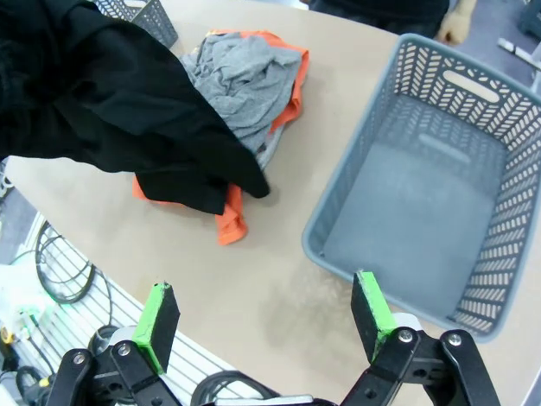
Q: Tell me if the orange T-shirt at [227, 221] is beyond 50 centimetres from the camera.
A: No.
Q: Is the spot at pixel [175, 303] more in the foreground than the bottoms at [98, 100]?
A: Yes.
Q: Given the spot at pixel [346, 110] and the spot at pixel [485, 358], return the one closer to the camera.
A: The spot at pixel [485, 358].
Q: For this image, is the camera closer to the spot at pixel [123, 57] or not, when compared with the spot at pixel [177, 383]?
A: Yes.
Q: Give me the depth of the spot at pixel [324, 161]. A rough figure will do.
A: 44 centimetres.
